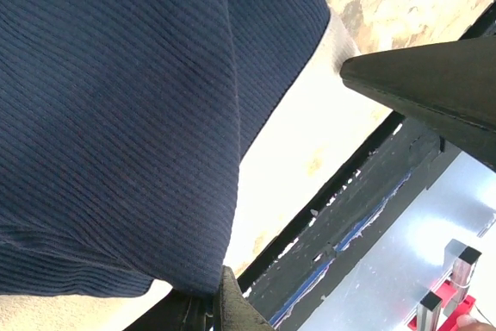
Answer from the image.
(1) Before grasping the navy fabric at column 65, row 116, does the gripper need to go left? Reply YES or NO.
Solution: YES
